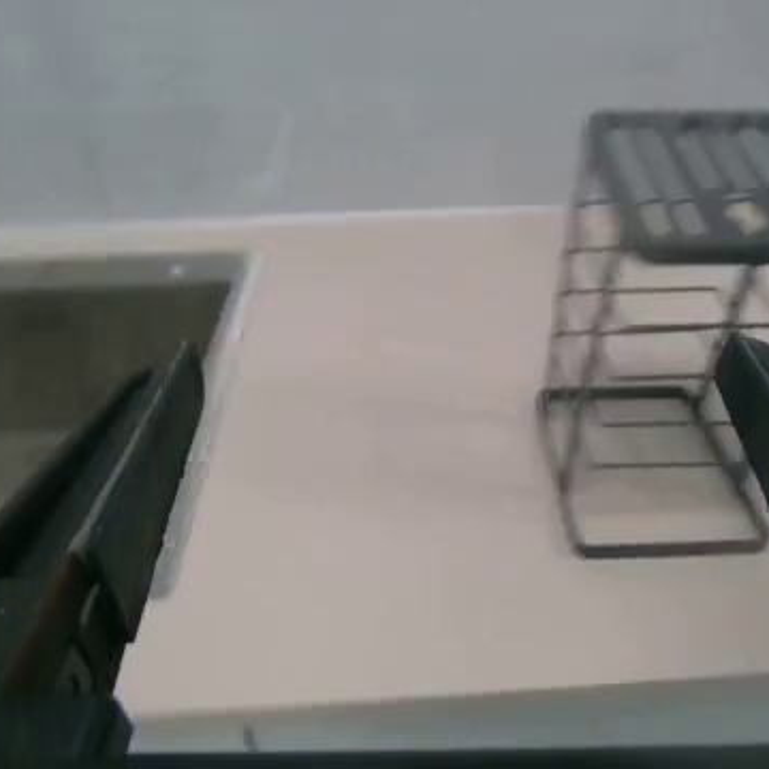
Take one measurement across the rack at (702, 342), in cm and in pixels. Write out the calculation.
Physical size ≈ 26.6 cm
Opposite edges: (666, 553), (743, 111)
Size in the image = √((743 − 666)² + (553 − 111)²) = 449 px
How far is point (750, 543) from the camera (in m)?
0.44
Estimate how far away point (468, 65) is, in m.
0.75
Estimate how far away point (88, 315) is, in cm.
73.2
